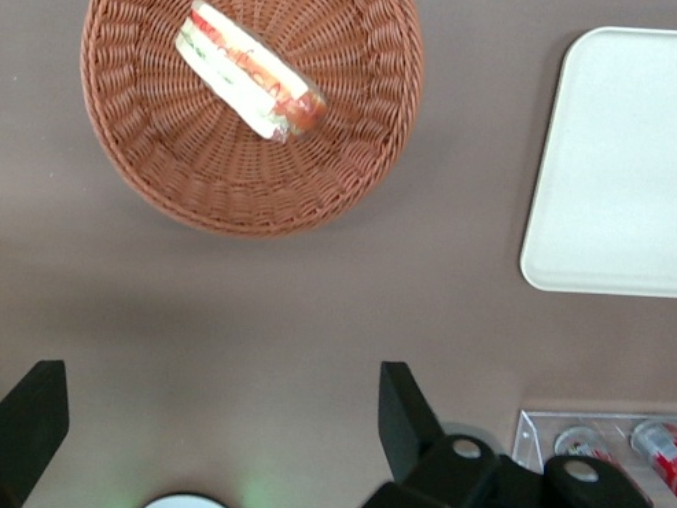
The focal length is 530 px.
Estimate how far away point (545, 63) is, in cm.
49.5
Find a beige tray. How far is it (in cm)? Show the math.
Pixel: (628, 166)
Opposite edges: (610, 294), (624, 28)
Span in pixels = √((624 − 610)² + (294 − 28)²) = 266 px
True span ≈ 27.2 cm
Depth = focal length × true span / span in pixels = 530 × 27.2 / 266 = 54.2 cm
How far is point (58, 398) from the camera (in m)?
0.144
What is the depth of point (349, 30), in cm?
48.1
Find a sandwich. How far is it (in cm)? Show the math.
Pixel: (249, 72)
Opposite edges: (223, 101), (267, 48)
Span in pixels = √((267 − 223)² + (101 − 48)²) = 69 px
True span ≈ 5.3 cm
Depth = focal length × true span / span in pixels = 530 × 5.3 / 69 = 40.7 cm
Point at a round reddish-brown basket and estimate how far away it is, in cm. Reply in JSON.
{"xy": [142, 137], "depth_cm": 50.5}
